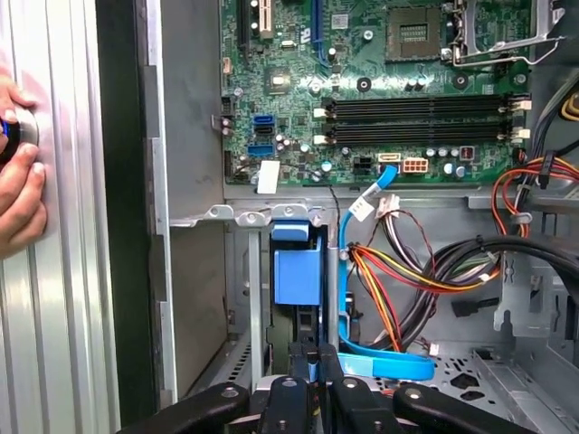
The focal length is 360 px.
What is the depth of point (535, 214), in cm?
28.3
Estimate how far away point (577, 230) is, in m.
0.223
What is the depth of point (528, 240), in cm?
23.2
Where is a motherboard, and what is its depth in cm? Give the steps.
Location: (342, 89)
Edge pixels: (223, 93), (526, 93)
Size in pixels = 526 - 223 = 303 px
Physical size ~ 24.2 cm
Depth = focal length * physical size / size in pixels = 360 * 24.2 / 303 = 28.8 cm
